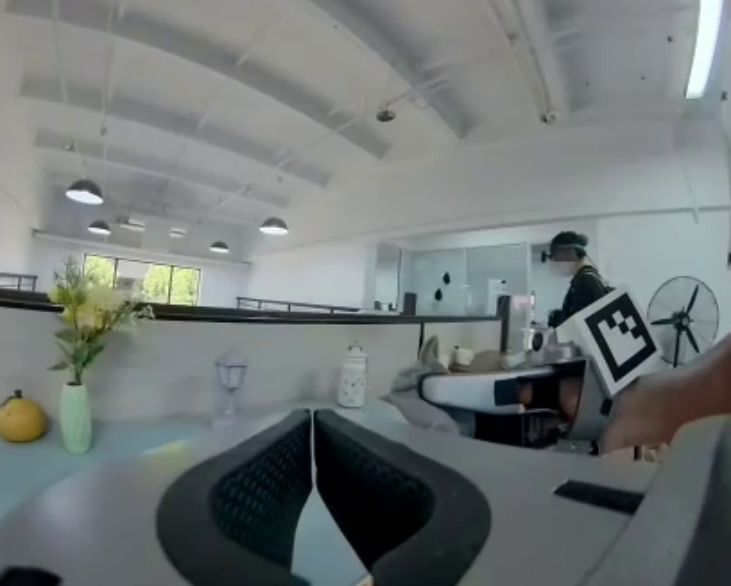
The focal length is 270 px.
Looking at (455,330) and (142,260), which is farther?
(142,260)

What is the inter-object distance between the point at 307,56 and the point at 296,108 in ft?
2.489

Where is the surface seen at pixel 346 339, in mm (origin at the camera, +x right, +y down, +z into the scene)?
(-64, 164, 947)

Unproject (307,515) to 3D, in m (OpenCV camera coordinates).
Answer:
(-0.067, 0.316, 0.319)

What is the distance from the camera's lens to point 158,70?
2028 millimetres

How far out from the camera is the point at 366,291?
16.059ft

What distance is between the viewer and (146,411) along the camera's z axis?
0.451 m

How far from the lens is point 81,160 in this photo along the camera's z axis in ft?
8.844

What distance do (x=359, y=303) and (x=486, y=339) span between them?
2.835 m

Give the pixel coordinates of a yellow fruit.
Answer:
(20,414)

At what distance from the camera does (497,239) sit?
15.563 ft

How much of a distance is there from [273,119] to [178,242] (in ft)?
10.120

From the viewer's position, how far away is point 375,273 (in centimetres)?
510.8

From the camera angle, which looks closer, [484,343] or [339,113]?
[484,343]

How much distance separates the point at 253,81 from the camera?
2.509m

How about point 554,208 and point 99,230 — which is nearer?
point 554,208

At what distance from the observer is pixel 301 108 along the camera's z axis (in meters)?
3.094

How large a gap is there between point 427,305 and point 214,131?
5.147 m
